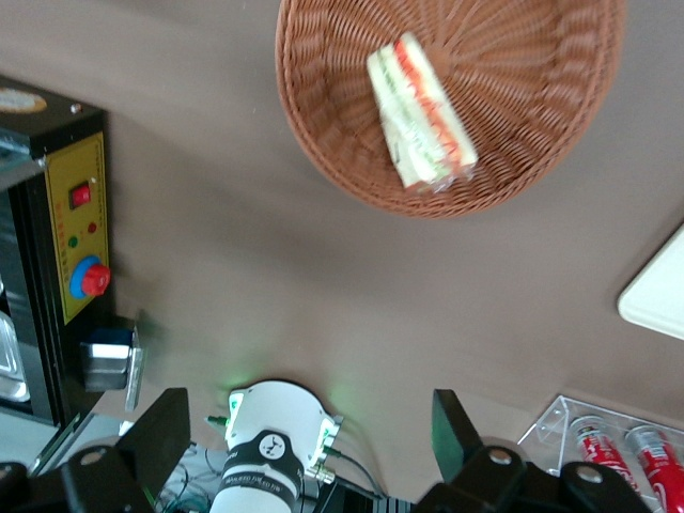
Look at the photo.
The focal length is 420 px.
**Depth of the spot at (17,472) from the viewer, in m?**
0.100 m.

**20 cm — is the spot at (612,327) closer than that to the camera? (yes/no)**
No.

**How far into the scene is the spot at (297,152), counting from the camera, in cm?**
48.1 cm.

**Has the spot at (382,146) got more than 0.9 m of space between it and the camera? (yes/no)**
No.

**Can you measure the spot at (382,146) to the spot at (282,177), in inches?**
5.0 in.

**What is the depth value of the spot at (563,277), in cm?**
52.2 cm.

